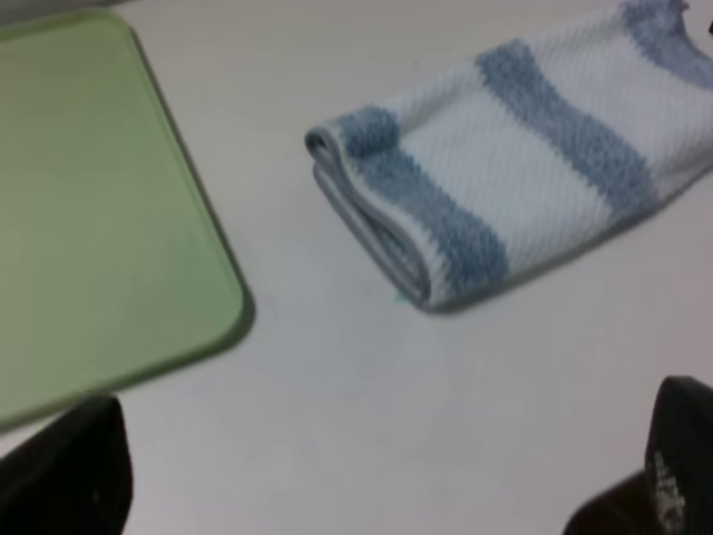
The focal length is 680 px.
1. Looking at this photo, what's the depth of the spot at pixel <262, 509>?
0.368 metres
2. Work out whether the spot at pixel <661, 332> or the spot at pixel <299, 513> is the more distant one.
the spot at pixel <661, 332>
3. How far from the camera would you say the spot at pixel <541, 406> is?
0.405 metres
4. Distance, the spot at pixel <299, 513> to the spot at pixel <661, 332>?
0.252 metres
